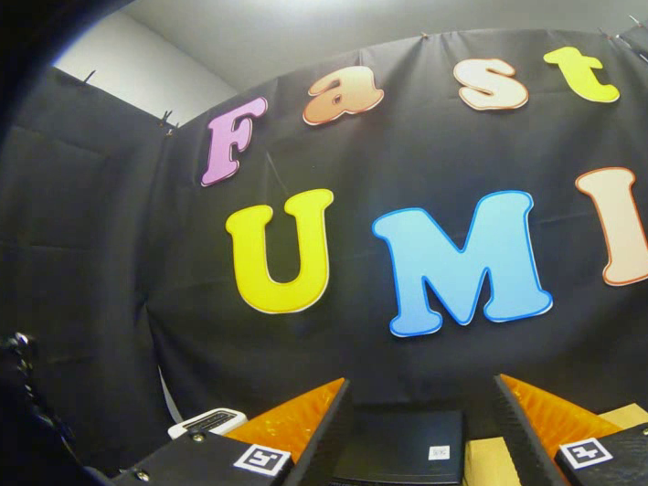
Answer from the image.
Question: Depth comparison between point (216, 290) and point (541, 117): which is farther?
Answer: Point (216, 290) is farther.

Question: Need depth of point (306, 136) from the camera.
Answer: Approximately 76.7 cm.

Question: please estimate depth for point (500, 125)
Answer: Its depth is about 55.0 cm.

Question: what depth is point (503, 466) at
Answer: Close to 33.1 cm.

